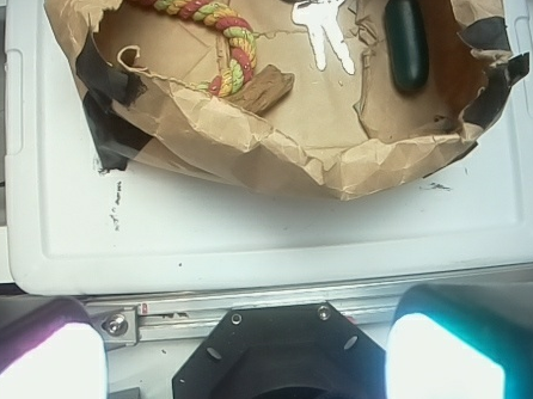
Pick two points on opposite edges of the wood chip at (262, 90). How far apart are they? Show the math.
Physical size ≈ 2.5 cm
Opposite edges: (252, 78), (274, 105)
Apparent size = √((274 - 252)² + (105 - 78)²) = 35 px
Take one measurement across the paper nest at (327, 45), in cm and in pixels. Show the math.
Physical size ≈ 22.8 cm
Opposite edges: (60, 45), (510, 45)
Apparent size = 510 - 60 = 450 px
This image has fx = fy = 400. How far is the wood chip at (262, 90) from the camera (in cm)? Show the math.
Depth = focal length × physical size / apparent size = 400 × 2.5 / 35 = 28.6 cm
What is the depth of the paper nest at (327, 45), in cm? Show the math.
Depth = focal length × physical size / apparent size = 400 × 22.8 / 450 = 20.3 cm
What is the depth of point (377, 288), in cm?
28.0
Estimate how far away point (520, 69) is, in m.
0.177
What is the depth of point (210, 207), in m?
0.288
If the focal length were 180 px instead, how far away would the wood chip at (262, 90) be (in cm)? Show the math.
Depth = focal length × physical size / apparent size = 180 × 2.5 / 35 = 12.9 cm
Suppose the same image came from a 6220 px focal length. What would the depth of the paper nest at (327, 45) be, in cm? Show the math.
Depth = focal length × physical size / apparent size = 6220 × 22.8 / 450 = 315.1 cm
